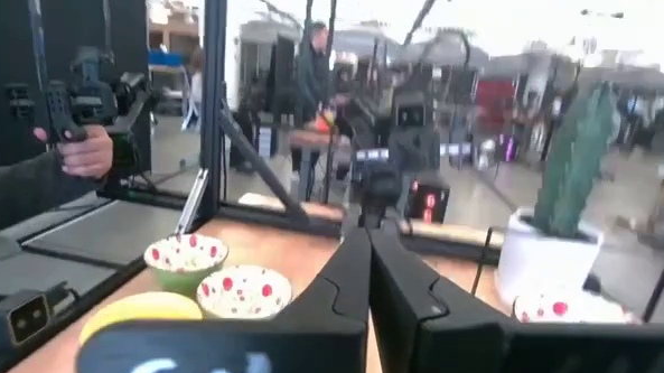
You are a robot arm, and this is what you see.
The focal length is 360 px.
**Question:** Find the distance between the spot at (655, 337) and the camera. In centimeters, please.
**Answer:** The depth is 3.4 centimeters.

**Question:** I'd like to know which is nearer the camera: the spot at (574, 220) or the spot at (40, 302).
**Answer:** It's the spot at (40, 302).

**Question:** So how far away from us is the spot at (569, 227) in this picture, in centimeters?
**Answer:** Close to 59.5 centimeters.

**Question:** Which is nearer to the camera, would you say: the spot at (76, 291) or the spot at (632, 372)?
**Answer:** The spot at (632, 372), I think.

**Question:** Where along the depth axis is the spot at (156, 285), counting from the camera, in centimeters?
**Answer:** Looks like 58.9 centimeters.

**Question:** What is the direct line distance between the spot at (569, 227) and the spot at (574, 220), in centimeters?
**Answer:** Best guess: 1.5 centimeters.

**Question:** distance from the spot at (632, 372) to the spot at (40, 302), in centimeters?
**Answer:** Roughly 57.1 centimeters in a straight line.

